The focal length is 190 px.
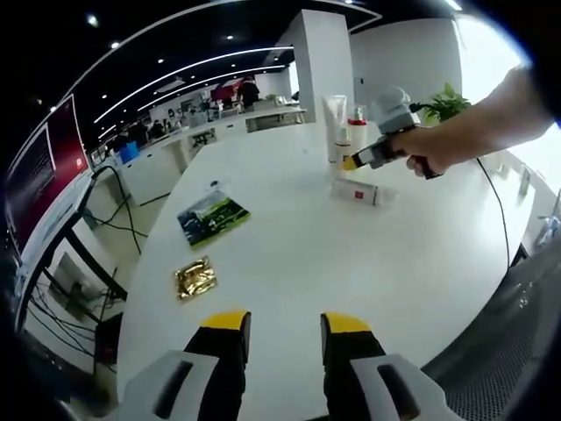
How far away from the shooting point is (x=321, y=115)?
7.590ft

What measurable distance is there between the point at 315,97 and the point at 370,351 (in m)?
2.844

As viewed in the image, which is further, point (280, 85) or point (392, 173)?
point (280, 85)

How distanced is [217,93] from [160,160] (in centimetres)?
293.6

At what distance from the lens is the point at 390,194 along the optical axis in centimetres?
33.4

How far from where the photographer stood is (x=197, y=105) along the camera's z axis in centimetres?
395.2

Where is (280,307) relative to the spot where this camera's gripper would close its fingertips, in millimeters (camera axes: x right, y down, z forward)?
(-6, 36, 68)

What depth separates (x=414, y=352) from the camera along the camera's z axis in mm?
123

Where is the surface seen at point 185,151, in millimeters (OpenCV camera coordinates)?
(-1708, -1304, 2564)

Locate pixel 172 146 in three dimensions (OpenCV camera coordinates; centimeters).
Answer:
(-161.2, -116.4, 203.6)

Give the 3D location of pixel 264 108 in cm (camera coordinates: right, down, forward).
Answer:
(-41.8, -217.9, 281.0)

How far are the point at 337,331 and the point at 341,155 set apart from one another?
1.152 feet

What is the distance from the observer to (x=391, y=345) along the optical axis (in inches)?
5.41

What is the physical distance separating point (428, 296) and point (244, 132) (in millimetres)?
2394

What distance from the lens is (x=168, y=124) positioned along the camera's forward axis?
12.059 feet

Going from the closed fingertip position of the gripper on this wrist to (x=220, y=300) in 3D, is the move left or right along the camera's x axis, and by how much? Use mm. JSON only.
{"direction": "left", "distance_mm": 80}

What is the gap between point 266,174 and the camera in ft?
1.519

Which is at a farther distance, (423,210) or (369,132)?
(369,132)

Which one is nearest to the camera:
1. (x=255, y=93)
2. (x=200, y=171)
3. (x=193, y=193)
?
(x=193, y=193)

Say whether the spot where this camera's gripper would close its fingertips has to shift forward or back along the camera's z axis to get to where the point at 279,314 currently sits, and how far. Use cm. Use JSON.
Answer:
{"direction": "forward", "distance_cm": 6.2}

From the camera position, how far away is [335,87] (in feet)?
6.722

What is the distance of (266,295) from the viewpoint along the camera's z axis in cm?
20.6

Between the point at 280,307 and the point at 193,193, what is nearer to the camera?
the point at 280,307

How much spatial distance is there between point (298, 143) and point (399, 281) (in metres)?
0.622

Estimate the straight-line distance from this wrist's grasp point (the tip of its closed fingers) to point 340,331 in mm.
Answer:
52

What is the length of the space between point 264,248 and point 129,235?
245.7 centimetres

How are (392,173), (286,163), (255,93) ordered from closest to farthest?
1. (392,173)
2. (286,163)
3. (255,93)
